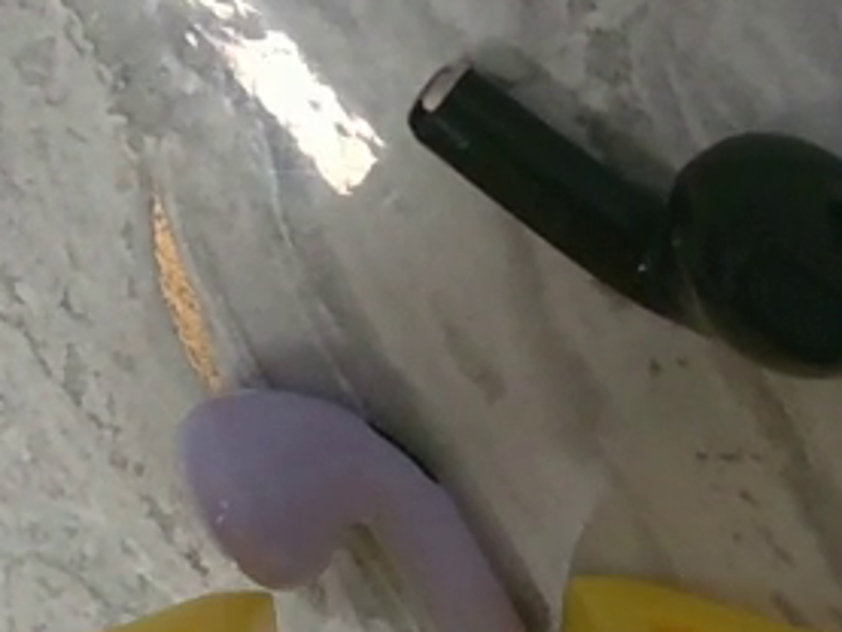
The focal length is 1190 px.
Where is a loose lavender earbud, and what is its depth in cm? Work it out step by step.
Location: (329, 505)
Endpoints: (181, 435), (510, 599)
Span in pixels = √((510 - 181)² + (599 - 435)²) = 368 px
Real span ≈ 2.9 cm
Depth = focal length · real span / span in pixels = 1190 · 2.9 / 368 = 9.4 cm
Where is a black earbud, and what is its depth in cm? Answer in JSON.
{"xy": [770, 253], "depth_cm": 6.8}
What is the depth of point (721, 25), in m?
0.075
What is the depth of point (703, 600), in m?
0.089
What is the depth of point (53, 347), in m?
0.101
